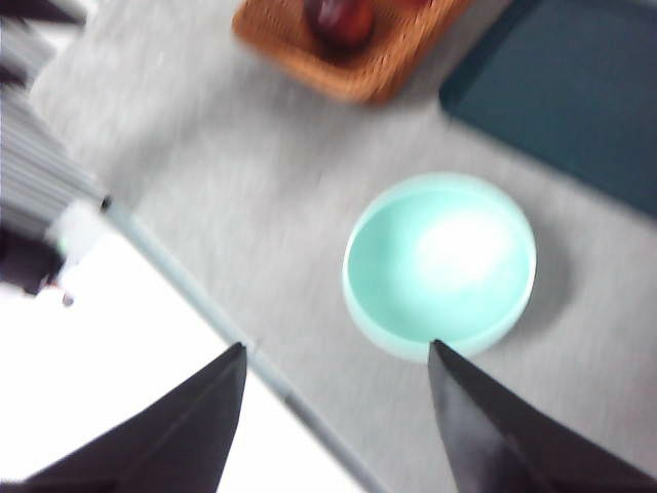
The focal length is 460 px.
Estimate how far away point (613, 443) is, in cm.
27.3
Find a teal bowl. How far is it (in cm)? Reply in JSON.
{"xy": [438, 266], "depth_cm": 35.0}
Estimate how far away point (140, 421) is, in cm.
8.3
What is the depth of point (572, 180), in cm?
33.2
